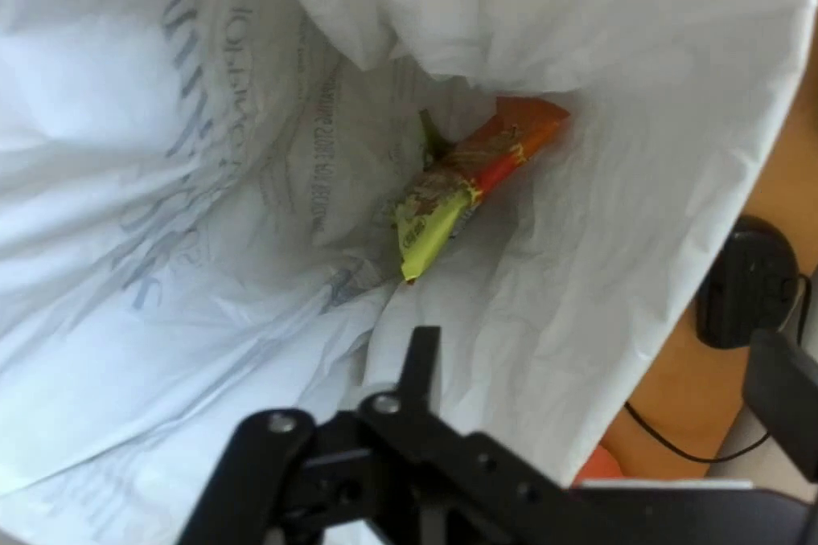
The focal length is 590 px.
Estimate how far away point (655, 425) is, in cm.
51.5
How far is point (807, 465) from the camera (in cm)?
13.2
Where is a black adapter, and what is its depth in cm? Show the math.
Location: (748, 281)
Edge pixels: (719, 349), (783, 233)
Size in the image = sqrt((783 - 719)**2 + (349 - 233)**2) = 132 px
Real size ~ 9.7 cm
Depth = focal length * real size / size in the image = 590 * 9.7 / 132 = 43.4 cm
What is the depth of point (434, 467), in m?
0.091
